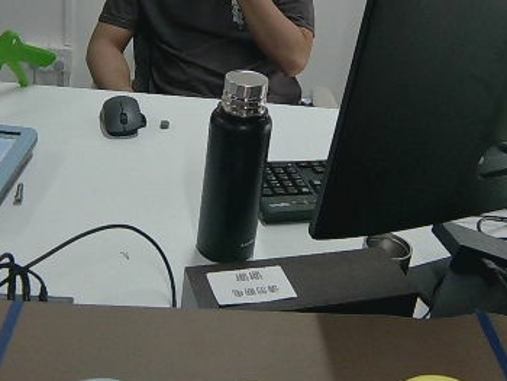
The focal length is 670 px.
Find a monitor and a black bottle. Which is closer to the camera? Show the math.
Monitor: at (504, 10), depth ≈ 58.3 cm
Black bottle: at (239, 122), depth ≈ 72.8 cm
Depths: 58.3 < 72.8
Closer to the camera: monitor
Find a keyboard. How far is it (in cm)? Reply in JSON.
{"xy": [291, 184], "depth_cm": 94.7}
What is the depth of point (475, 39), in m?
0.58
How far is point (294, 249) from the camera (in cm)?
83.5
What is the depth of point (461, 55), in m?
0.58
